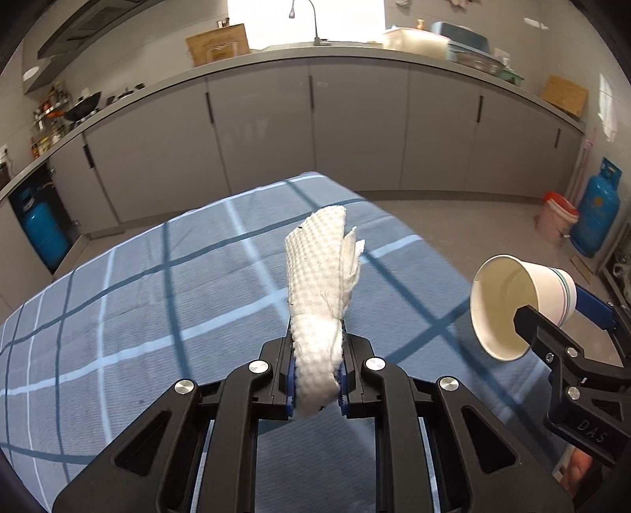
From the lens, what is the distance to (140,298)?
0.223 metres

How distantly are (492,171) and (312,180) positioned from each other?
1293mm

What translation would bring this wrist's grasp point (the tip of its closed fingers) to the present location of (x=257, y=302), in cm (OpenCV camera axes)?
(-5.1, 0.6, 9.1)

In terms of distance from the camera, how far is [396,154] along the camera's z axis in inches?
40.29

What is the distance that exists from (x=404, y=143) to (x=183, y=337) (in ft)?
3.727

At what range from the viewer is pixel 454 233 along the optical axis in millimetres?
1026

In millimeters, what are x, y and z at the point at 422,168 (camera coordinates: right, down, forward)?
(549, -455, 1074)

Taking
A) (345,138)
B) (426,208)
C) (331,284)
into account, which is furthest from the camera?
(426,208)

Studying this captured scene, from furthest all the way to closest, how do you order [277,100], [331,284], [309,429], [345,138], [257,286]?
[345,138]
[277,100]
[257,286]
[309,429]
[331,284]

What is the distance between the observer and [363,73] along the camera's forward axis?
2.485 ft

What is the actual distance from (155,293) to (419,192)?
4.162 ft

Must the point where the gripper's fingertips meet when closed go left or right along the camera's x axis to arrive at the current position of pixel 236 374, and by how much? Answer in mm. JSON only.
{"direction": "left", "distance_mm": 24}

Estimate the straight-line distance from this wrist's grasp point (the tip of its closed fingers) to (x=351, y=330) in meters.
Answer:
0.078

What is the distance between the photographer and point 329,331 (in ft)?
0.299

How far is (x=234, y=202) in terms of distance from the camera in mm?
347

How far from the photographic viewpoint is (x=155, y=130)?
2.755ft

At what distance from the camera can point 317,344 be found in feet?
0.284

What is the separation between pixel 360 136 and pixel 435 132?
1.237ft

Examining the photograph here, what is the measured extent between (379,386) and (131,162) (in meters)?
1.389

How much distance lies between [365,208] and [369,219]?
2.7cm

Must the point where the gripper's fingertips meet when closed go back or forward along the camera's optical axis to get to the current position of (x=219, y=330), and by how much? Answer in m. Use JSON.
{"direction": "forward", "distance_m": 0.071}

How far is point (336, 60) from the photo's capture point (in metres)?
0.719

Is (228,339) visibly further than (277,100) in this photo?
No

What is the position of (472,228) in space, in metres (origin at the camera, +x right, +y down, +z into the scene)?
(0.818, -0.156, 1.046)

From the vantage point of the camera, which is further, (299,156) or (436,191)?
(436,191)

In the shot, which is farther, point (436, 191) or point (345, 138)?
point (436, 191)

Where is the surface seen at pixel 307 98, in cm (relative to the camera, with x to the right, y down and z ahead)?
(-2.1, -65.2, 83.8)
